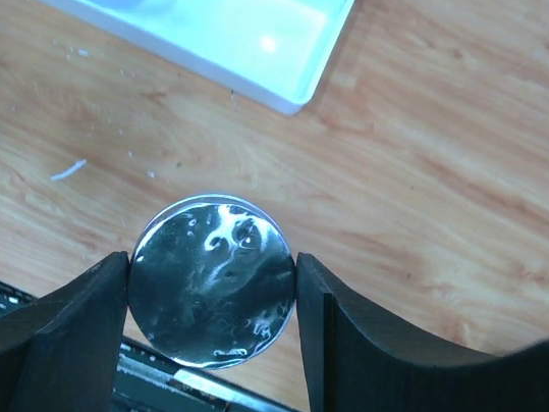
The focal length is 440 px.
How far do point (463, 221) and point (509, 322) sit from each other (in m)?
0.105

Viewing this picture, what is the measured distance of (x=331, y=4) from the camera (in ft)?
1.357

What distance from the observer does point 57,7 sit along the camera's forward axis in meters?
0.370

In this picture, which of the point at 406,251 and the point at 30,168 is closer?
the point at 30,168

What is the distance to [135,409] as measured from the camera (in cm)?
36.6

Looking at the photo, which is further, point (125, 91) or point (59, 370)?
point (125, 91)

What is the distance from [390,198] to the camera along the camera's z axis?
0.421m

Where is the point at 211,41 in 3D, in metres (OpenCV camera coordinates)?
(-0.058, -0.150, 0.395)

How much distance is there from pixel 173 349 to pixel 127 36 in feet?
1.037

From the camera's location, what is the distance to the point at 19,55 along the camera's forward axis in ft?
1.198

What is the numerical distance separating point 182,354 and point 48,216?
278 millimetres

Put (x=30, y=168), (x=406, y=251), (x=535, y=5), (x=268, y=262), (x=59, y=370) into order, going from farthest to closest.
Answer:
(x=535, y=5) → (x=406, y=251) → (x=30, y=168) → (x=268, y=262) → (x=59, y=370)

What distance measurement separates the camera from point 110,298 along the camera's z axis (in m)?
0.115

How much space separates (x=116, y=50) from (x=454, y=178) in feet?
1.104

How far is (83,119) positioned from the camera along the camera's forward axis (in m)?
0.372

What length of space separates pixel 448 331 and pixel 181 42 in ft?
1.191

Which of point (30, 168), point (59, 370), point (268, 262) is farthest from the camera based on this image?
point (30, 168)

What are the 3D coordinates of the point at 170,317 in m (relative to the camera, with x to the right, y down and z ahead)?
(-0.034, 0.036, 0.140)

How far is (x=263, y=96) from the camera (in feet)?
1.253

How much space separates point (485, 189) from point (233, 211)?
1.202 feet

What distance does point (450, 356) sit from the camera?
6.8 cm

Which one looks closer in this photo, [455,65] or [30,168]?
[30,168]

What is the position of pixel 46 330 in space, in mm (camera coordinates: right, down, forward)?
(-43, 23, 78)
